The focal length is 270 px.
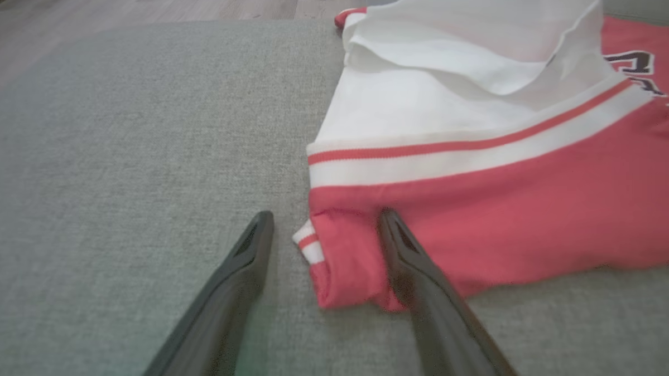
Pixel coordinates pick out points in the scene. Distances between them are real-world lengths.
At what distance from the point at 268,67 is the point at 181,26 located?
0.124 metres

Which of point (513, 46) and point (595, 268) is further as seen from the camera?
point (513, 46)

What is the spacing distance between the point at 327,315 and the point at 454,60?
12.0cm

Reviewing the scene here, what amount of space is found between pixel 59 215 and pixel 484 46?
0.202 m

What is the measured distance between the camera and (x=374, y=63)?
0.437 ft

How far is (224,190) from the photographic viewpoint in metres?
0.110

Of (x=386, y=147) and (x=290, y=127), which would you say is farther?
(x=290, y=127)

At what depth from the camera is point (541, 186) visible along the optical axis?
0.334 ft

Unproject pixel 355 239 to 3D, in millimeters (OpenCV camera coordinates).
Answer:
(7, 18, 93)

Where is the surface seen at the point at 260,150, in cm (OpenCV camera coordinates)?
(-3.3, -1.7, 12.3)

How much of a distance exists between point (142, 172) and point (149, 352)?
7.5 centimetres

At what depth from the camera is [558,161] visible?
0.346 ft

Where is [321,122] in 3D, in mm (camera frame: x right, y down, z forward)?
(-7, -32, 135)

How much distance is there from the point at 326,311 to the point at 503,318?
0.177 ft

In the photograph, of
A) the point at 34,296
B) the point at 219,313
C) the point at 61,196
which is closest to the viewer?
the point at 219,313

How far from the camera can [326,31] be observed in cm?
20.9

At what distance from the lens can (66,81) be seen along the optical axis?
17.2 cm

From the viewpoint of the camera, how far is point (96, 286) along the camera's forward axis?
0.282 ft

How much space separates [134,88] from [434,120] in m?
0.172

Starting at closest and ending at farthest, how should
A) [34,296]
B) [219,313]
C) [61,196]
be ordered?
1. [219,313]
2. [34,296]
3. [61,196]

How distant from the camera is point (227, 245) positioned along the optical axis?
95 millimetres

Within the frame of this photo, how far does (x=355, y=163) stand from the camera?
0.101m
